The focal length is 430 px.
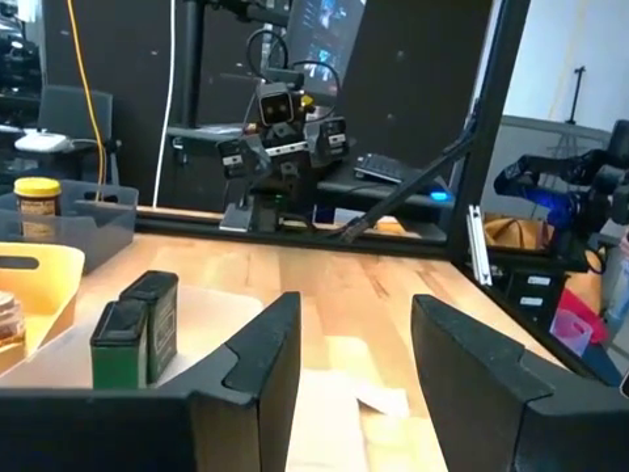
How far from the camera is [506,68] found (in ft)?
2.455

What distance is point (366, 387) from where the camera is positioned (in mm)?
402

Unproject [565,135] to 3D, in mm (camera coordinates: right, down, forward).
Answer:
(804, -322, 1368)

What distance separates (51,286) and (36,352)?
0.170m

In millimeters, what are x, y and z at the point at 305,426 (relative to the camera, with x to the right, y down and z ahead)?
(-7, 153, 338)

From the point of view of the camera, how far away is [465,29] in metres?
3.334

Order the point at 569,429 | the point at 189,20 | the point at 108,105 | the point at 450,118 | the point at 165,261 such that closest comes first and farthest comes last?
the point at 569,429 → the point at 165,261 → the point at 189,20 → the point at 108,105 → the point at 450,118

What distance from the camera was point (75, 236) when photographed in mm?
526

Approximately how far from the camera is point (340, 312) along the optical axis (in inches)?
21.49

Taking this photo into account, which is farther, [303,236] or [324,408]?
[303,236]

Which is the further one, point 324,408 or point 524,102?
point 524,102

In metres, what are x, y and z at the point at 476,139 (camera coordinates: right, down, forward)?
(0.291, -0.173, 0.768)

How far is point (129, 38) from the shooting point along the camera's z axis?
2834 millimetres

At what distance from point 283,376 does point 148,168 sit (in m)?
3.219

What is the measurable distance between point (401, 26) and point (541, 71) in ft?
4.231

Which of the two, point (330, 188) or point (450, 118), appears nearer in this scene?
point (330, 188)

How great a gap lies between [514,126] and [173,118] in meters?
1.035

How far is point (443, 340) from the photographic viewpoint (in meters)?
0.084

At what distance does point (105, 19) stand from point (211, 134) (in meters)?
2.335

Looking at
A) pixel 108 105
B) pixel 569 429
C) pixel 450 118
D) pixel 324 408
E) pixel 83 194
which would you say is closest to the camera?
pixel 569 429

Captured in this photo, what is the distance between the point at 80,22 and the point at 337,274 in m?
3.057

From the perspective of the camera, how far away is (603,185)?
29.07 inches

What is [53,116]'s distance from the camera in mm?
2675
